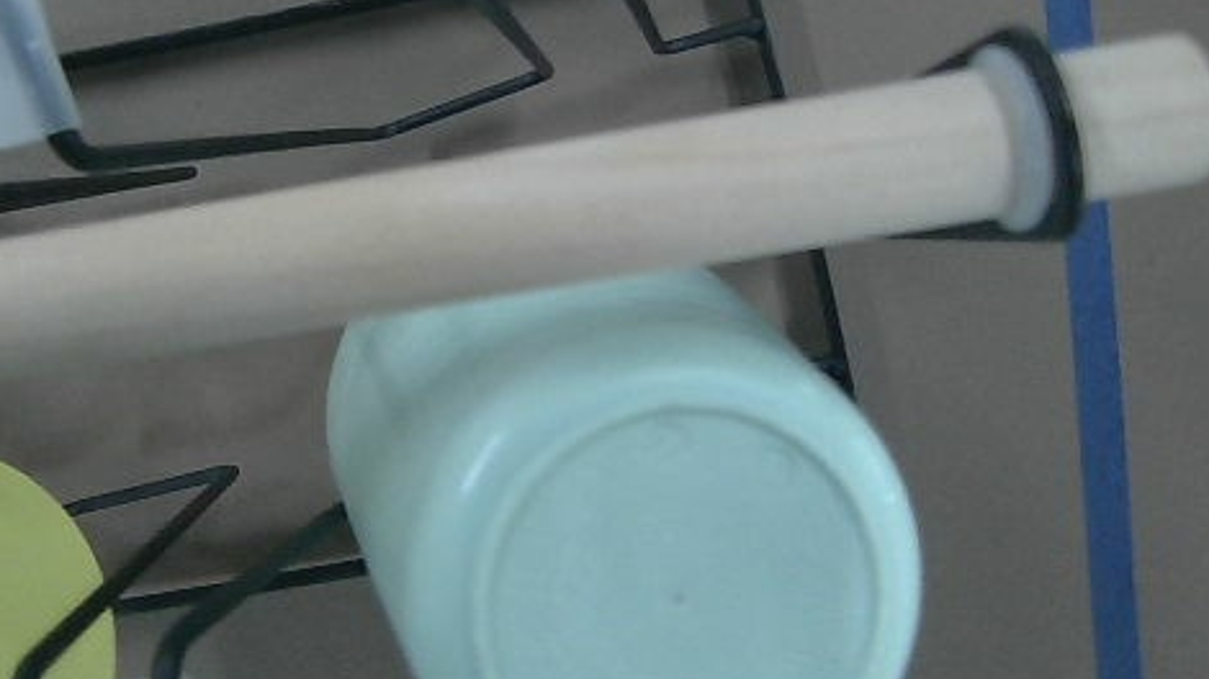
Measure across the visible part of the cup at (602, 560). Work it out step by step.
Physical size ≈ 5.9 cm
Endpoints: (379, 595), (913, 513)
Size in the image = √((913 − 379)² + (595 − 513)²) = 540 px
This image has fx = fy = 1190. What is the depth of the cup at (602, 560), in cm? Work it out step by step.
Depth = focal length × physical size / size in the image = 1190 × 5.9 / 540 = 13.0 cm
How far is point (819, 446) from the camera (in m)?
0.12
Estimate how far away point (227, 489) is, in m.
0.29
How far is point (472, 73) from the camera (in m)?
0.29
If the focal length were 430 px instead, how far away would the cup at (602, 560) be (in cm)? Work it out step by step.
Depth = focal length × physical size / size in the image = 430 × 5.9 / 540 = 4.7 cm
